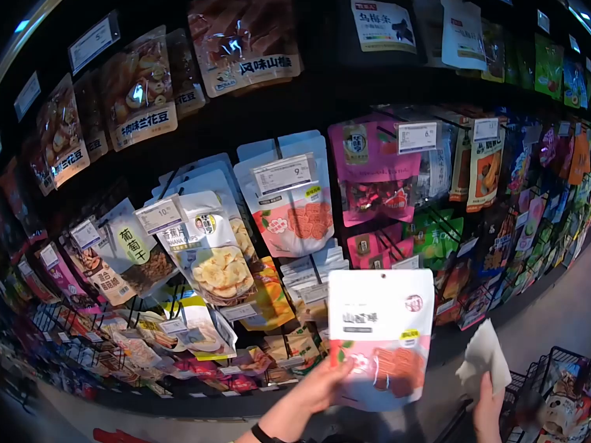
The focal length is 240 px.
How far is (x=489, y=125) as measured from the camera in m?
0.28

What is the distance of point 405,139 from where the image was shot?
0.28 metres

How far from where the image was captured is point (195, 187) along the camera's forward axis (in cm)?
39.3

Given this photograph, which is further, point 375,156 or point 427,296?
point 375,156

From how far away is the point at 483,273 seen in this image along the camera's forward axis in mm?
647

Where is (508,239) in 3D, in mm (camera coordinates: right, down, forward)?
(711, 59, 573)

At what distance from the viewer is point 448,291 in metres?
0.93

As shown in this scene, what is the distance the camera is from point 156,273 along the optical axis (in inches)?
17.77

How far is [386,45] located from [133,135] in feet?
1.18

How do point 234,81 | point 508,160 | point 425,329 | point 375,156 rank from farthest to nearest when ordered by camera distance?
1. point 508,160
2. point 375,156
3. point 425,329
4. point 234,81

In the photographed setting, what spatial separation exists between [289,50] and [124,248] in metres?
0.46

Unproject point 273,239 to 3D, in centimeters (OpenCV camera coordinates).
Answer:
(-4.5, 3.7, 49.7)

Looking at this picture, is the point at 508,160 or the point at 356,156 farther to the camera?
the point at 508,160

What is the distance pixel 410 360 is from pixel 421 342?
34mm

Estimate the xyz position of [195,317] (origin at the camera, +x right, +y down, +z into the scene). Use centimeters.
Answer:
(-26.6, 24.4, 55.3)

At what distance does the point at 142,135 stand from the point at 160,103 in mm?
49

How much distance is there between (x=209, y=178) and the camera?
0.39 metres

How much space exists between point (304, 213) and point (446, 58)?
0.38 meters

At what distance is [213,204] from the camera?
0.35 metres

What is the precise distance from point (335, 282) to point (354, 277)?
0.03 meters

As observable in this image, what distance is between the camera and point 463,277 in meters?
0.91

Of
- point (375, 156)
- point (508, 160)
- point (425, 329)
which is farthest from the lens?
point (508, 160)
